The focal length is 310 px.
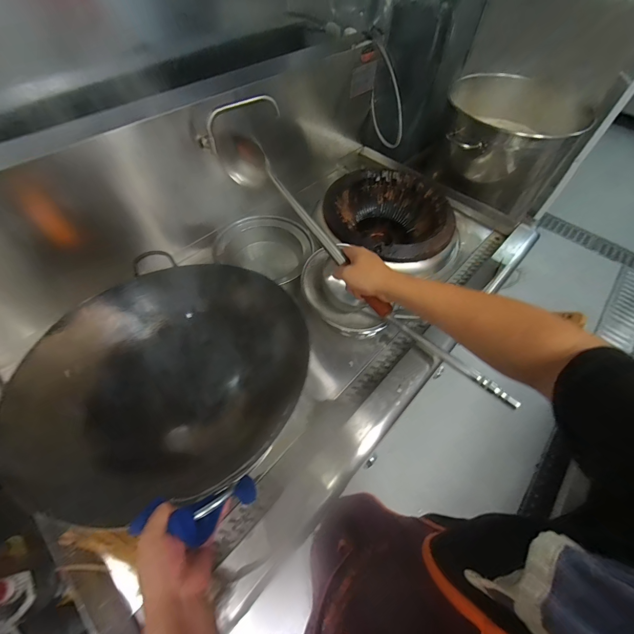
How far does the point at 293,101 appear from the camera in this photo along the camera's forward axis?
1.374m

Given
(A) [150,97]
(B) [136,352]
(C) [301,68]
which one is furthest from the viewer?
(C) [301,68]

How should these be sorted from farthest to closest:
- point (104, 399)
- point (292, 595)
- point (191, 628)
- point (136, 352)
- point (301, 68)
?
point (301, 68), point (292, 595), point (136, 352), point (104, 399), point (191, 628)

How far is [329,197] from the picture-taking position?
1047 millimetres

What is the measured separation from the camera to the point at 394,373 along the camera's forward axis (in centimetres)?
77.0

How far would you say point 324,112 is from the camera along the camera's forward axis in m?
1.411

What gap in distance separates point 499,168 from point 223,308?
1.238m

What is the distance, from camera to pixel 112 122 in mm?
1014

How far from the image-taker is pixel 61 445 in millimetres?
525

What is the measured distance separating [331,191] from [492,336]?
833mm

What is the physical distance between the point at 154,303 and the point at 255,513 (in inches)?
20.38

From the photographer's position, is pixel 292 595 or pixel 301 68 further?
pixel 301 68

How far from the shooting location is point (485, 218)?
1161 millimetres

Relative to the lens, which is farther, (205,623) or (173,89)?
(173,89)

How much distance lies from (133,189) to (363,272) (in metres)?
0.984

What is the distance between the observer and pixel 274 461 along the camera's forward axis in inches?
27.31

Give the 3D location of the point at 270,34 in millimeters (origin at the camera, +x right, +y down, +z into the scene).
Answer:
(-180, -1088, 1191)

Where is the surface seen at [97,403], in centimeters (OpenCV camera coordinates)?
(-42.8, 16.9, 60.3)

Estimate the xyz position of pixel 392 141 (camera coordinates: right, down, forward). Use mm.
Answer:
(313, -726, 1283)

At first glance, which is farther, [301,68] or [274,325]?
[301,68]

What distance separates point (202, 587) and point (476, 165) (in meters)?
1.543

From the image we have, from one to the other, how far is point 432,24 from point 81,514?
2.397m

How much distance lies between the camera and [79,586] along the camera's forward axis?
1.722ft
